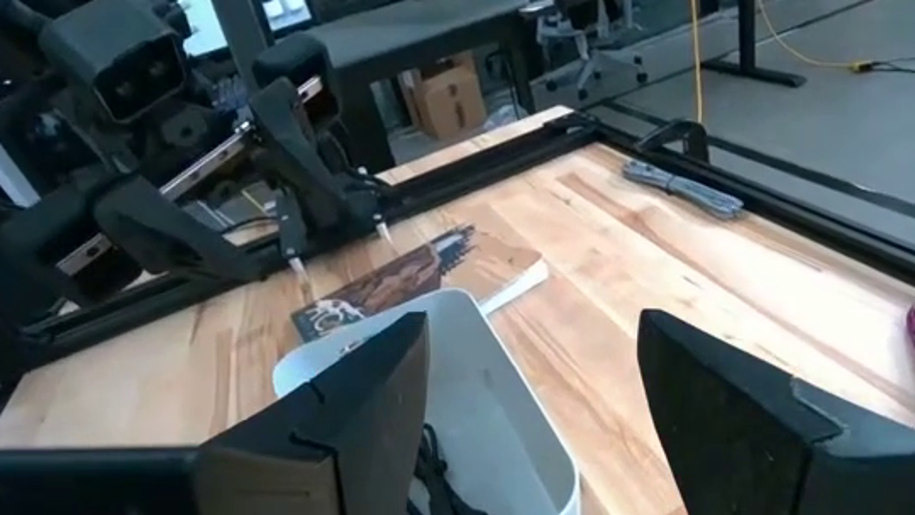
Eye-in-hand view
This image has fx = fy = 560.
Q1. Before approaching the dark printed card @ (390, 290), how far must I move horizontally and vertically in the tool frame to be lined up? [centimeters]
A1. 10.9 centimeters left and 18.2 centimeters down

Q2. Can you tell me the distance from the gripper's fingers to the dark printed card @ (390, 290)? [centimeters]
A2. 44.8 centimeters

